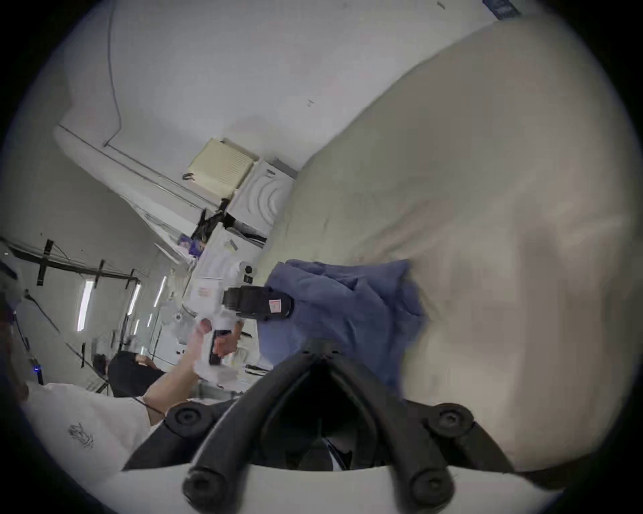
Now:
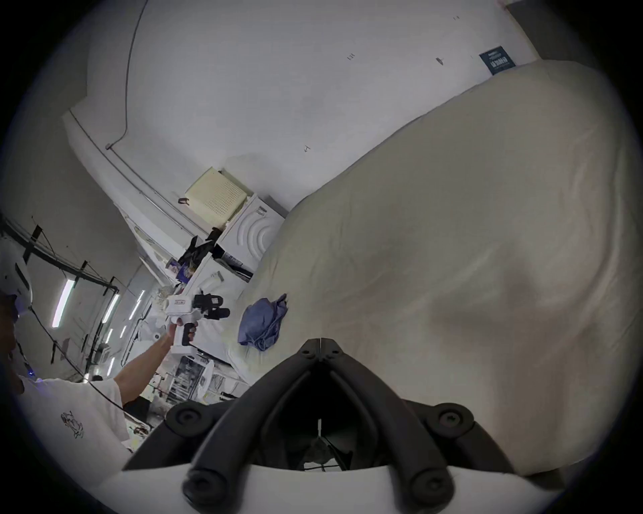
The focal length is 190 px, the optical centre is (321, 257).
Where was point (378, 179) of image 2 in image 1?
[383, 122]
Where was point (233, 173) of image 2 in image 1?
[236, 141]
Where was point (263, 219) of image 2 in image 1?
[272, 181]
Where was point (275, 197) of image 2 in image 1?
[282, 158]
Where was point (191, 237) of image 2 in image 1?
[200, 211]
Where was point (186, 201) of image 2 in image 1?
[191, 176]
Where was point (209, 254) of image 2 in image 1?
[220, 224]
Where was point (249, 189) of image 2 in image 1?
[255, 154]
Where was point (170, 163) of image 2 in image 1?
[172, 144]
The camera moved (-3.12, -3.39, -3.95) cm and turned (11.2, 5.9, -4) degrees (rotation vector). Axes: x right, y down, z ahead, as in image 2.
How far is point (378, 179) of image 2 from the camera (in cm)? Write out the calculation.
Same point in image 1: (383, 122)
Lens distortion: too large to triangulate
Estimated depth ≈ 59.0 cm
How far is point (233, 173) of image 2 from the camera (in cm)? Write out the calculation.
Same point in image 1: (236, 141)
Lens distortion: too large to triangulate
Estimated depth ≈ 152.2 cm
